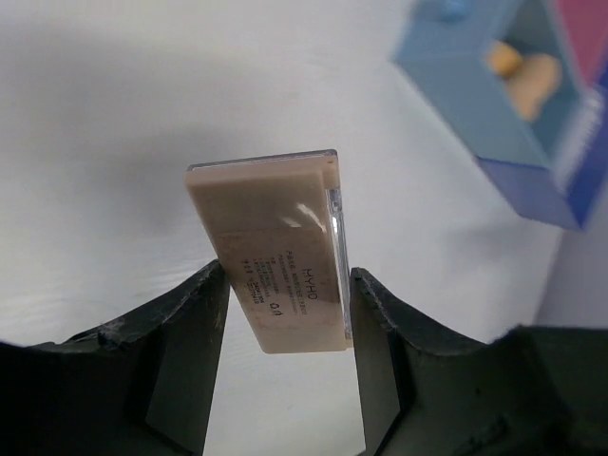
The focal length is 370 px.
(1) Is the surface at <60, 151> or the surface at <218, 411> the nearer one?
Options: the surface at <218, 411> | the surface at <60, 151>
Solution: the surface at <60, 151>
(2) Report the depth value at the surface at <270, 69>.
Options: 6cm | 12cm | 23cm | 3cm
Solution: 23cm
(3) i need the depth for the surface at <311, 63>
Options: 37cm | 56cm | 25cm
Solution: 25cm
(4) Pick the farther one: the surface at <430, 89> or the surface at <296, 54>.
Options: the surface at <430, 89> | the surface at <296, 54>
Solution: the surface at <430, 89>
(5) How far does the surface at <376, 283> lie from the point of view of this shot?
Options: 12cm | 7cm
Solution: 12cm
